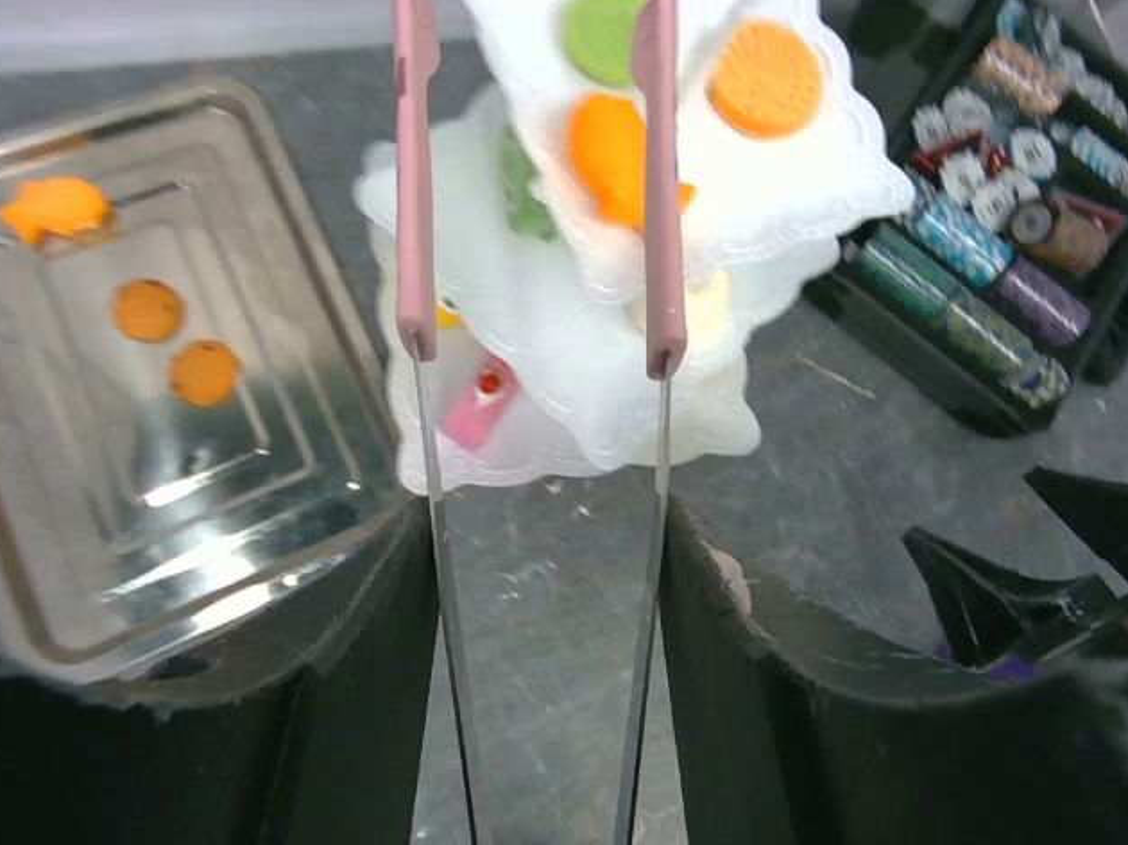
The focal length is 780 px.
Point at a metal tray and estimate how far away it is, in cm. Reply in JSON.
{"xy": [158, 512], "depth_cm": 47.8}
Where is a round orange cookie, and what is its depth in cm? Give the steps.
Pixel: (206, 366)
Edge pixels: (181, 349), (228, 396)
Apparent size = sqrt((228 - 181)**2 + (396 - 349)**2) = 66 px
True size ~ 4.3 cm
Distance from the camera = focal length * true size / apparent size = 780 * 4.3 / 66 = 50.8 cm
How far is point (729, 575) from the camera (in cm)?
10.3
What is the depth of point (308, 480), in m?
0.498
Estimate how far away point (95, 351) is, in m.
0.492
